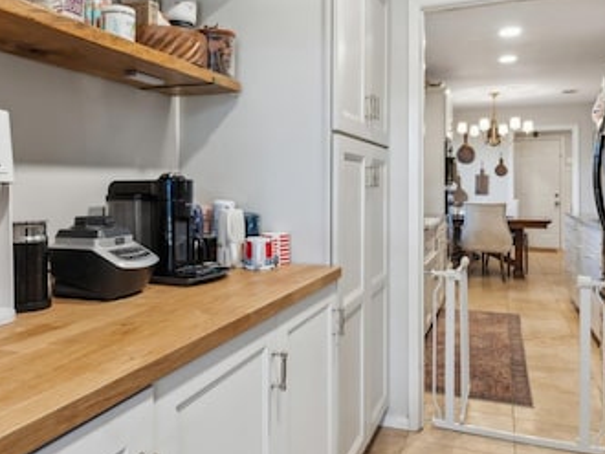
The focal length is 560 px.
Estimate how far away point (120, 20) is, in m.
1.503
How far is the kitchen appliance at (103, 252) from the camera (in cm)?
138.9
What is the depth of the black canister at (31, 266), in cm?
127.1
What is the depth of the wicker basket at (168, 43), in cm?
172.8
